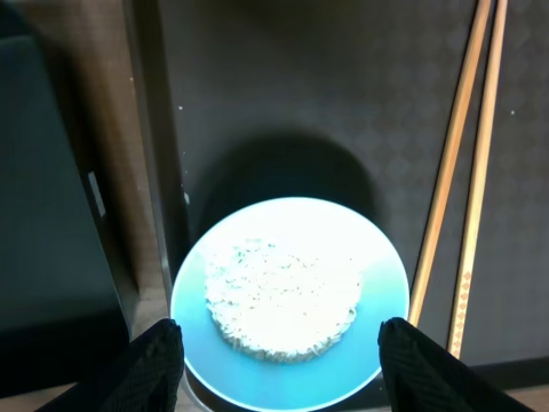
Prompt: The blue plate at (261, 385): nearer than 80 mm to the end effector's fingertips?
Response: no

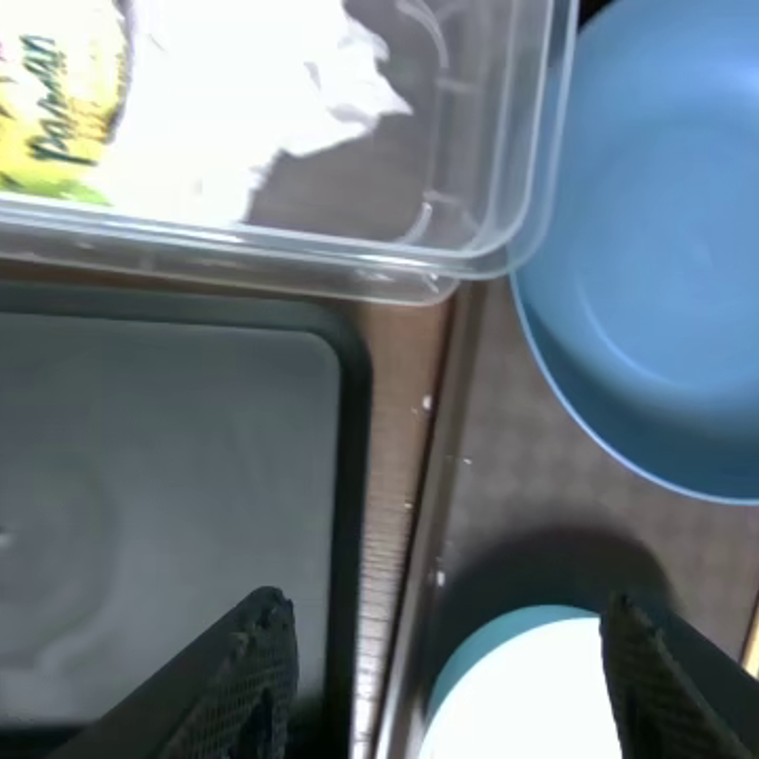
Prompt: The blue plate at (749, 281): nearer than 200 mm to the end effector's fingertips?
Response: no

